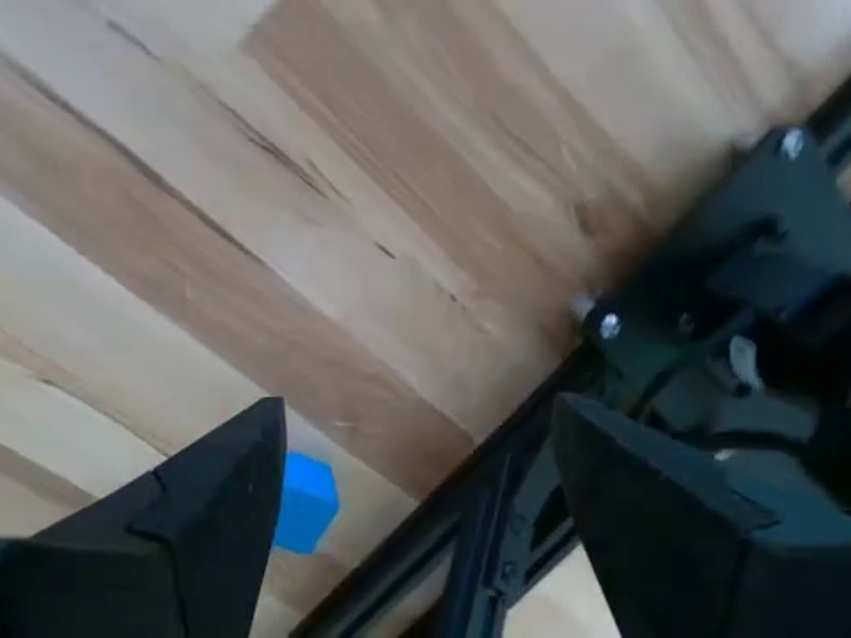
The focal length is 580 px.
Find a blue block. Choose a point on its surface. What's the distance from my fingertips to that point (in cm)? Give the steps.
Where the fingertips would meet: pixel (426, 419), depth ≈ 10.9 cm
Blue block: pixel (311, 502), depth ≈ 24.6 cm
Ahead = object depth - fingertip depth = 24.6 - 10.9 = 13.7 cm
Right of the fingertips ≈ -3.6 cm
Down from the fingertips ≈ 5.9 cm
Distance = sqrt(ahead^2 + right^2 + down^2) = sqrt(13.7^2 + (-3.6)^2 + 5.9^2) = 15.3 cm
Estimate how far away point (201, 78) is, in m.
0.212
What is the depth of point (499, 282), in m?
0.266
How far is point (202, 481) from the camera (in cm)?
7.2
